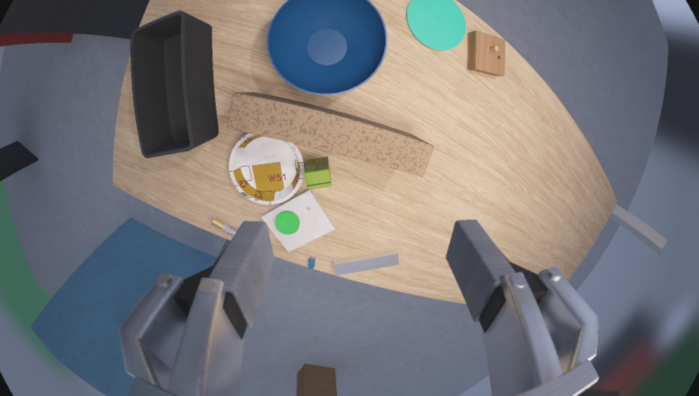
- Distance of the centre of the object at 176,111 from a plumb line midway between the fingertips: 22.9 cm
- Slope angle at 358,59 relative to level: 43°
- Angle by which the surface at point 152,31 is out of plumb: 0°
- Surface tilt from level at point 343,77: 46°
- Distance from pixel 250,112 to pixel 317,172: 10.4 cm
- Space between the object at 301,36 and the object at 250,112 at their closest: 1.4 cm
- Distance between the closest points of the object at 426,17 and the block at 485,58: 0.6 cm
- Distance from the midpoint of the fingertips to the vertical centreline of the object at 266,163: 10.7 cm
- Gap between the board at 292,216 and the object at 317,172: 2.1 cm
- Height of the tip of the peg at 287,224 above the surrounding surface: 0.8 cm
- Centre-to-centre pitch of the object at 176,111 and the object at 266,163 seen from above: 17.6 cm
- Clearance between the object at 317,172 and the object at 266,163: 0.4 cm
